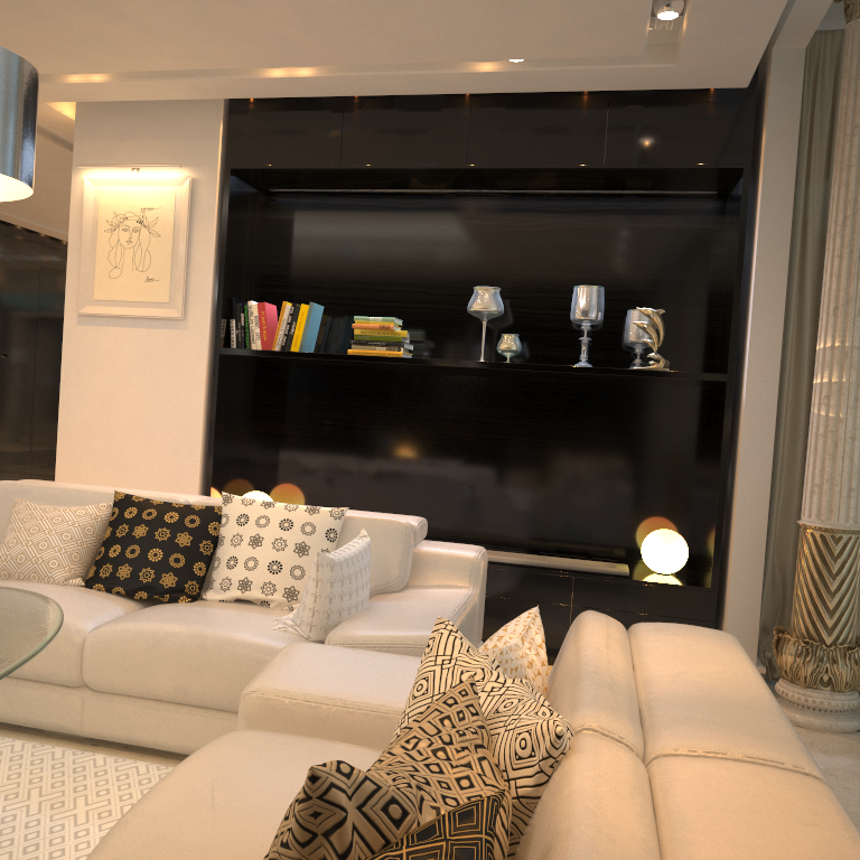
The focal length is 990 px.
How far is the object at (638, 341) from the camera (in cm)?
486.7
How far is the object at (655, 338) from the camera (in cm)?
461.8
